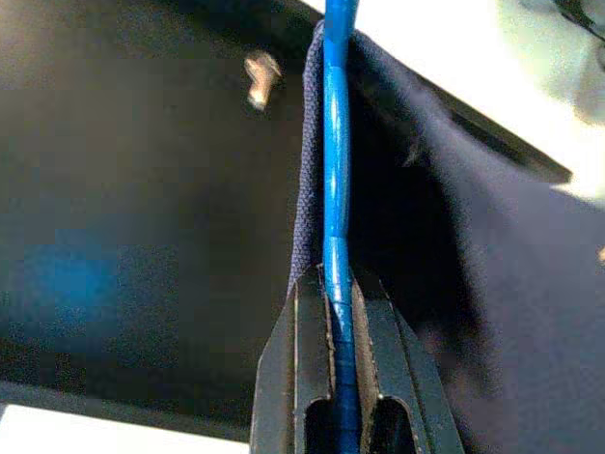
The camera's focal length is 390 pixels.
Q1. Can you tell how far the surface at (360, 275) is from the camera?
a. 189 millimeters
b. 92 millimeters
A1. b.

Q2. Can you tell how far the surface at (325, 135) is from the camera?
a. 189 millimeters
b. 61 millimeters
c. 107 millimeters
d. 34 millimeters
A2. c.

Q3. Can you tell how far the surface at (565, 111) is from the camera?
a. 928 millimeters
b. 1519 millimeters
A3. a.

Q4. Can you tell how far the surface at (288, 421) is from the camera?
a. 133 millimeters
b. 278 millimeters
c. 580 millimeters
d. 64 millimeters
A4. d.

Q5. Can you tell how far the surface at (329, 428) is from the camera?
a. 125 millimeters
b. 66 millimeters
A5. b.

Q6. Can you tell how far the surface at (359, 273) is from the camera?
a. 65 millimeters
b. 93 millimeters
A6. b.

